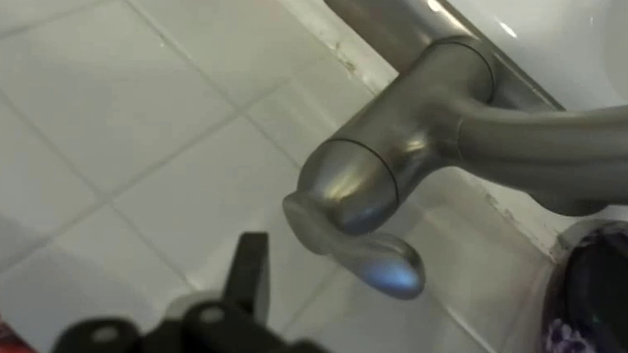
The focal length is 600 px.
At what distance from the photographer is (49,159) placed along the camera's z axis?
0.301 meters

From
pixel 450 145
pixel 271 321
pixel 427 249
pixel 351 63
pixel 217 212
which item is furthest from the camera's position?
pixel 351 63

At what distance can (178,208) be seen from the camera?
1.047 feet

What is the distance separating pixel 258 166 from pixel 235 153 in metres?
0.016

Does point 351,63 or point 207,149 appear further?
point 351,63

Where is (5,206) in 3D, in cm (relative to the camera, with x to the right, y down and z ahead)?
(-14.2, 1.4, 27.8)

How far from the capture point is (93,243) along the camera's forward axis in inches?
11.31

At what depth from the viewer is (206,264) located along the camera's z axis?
309 millimetres

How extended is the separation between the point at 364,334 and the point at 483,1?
0.729 ft

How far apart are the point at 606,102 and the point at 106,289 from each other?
31.2cm

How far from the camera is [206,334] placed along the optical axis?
0.355 ft

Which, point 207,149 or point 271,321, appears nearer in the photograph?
point 271,321

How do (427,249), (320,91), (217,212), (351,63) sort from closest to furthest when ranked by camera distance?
(217,212), (427,249), (320,91), (351,63)

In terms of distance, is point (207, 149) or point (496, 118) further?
point (207, 149)

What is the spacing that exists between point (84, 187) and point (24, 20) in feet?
0.371

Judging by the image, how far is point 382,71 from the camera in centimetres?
44.4

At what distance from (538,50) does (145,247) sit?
26.7 centimetres

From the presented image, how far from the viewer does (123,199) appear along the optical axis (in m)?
0.307

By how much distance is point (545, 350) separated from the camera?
323 mm

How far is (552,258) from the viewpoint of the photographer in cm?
43.4

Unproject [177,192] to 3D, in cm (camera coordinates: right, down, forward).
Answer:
(-7.3, 0.9, 32.4)

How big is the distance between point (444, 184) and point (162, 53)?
210 millimetres

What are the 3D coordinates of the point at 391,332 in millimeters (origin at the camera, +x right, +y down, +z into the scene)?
(44, 89, 339)
